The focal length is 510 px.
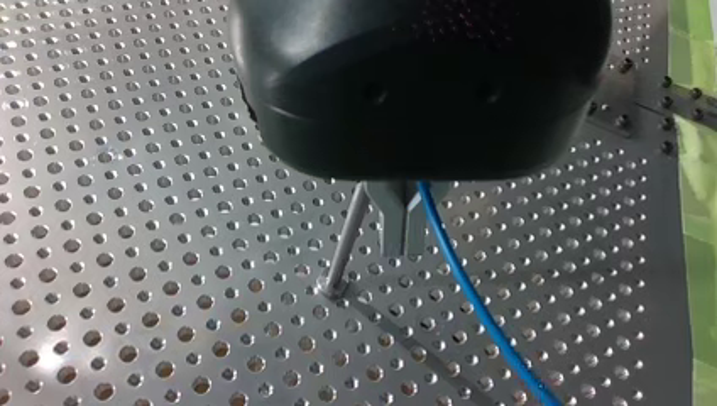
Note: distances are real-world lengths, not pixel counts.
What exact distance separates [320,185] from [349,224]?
103mm

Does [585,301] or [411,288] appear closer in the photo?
[411,288]

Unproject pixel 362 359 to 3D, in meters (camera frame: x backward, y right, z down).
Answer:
(-0.283, -0.001, 0.077)

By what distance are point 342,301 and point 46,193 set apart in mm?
182

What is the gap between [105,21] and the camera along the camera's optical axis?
15.08 inches

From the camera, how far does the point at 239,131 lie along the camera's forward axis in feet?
1.169

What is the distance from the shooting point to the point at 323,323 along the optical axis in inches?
11.40

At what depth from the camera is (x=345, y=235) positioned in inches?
9.94

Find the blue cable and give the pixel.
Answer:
(472,296)

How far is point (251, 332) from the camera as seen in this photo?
0.278 m

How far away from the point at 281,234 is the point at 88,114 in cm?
14.9

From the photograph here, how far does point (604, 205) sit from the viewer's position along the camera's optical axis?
1.253 feet

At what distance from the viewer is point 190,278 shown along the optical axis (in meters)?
0.288

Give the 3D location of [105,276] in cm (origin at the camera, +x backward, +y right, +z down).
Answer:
(-27.9, -14.0, 3.1)

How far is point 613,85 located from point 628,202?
0.127 meters

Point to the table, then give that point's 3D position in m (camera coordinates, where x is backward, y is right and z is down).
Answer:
[127, 210], at (-0.303, -0.139, -0.005)

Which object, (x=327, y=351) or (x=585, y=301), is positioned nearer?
(x=327, y=351)

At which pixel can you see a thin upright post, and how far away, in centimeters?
[342, 246], 25.9 centimeters

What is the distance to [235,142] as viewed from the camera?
34.5cm

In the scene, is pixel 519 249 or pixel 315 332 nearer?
pixel 315 332
